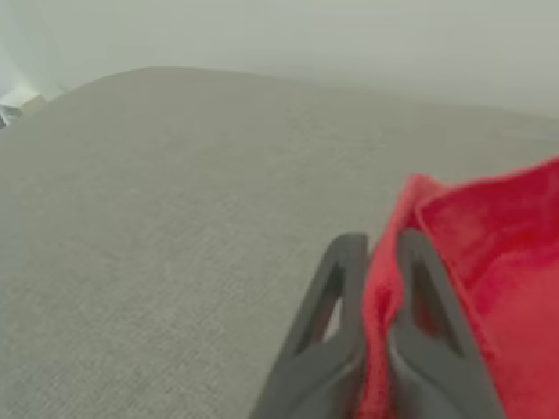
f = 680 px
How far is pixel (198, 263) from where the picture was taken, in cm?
35.2 cm
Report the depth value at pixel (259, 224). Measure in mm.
365 mm
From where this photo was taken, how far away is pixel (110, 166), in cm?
52.5 cm
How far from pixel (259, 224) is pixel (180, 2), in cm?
47.3 cm
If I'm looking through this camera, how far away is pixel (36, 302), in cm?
38.2 cm
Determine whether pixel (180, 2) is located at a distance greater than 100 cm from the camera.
no
